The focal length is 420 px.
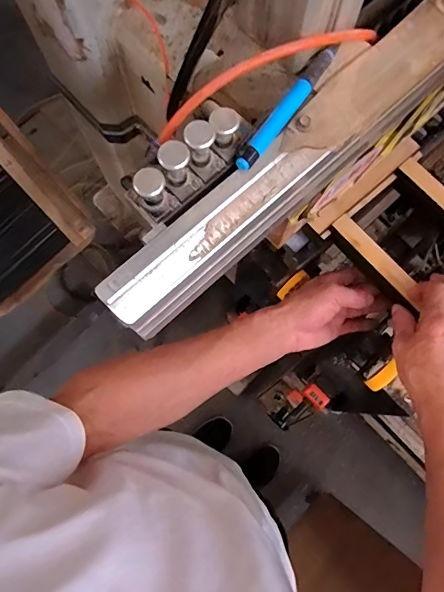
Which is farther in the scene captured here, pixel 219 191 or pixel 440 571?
pixel 440 571

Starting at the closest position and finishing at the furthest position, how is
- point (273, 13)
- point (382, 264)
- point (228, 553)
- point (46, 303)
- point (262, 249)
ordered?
point (273, 13), point (228, 553), point (382, 264), point (262, 249), point (46, 303)

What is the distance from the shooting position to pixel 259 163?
28.3 cm

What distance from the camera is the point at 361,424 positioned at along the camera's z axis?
144.0cm

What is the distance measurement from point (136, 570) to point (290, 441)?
140.5cm

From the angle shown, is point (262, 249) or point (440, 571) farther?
point (262, 249)

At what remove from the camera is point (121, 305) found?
0.873ft

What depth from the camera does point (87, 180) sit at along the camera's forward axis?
1.77 metres

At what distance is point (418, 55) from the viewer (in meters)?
0.31

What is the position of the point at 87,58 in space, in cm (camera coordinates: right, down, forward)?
(-26.9, -47.3, 83.3)

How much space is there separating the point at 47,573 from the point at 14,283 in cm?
73.9

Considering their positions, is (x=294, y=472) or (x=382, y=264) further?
(x=294, y=472)

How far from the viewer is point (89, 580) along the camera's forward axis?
0.21 m

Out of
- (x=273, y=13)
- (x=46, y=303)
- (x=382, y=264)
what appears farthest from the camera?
(x=46, y=303)

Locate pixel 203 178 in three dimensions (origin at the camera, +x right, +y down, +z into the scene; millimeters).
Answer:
(-12, -79, 279)

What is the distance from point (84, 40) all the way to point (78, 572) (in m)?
0.87

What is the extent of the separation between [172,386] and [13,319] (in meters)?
1.39

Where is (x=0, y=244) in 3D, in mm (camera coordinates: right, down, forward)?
(-387, -91, 731)

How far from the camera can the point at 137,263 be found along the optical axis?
0.876 feet

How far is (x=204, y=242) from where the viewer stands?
0.28 metres

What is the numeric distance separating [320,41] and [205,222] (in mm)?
144

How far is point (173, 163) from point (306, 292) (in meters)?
0.26

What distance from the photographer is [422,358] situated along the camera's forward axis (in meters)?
0.41
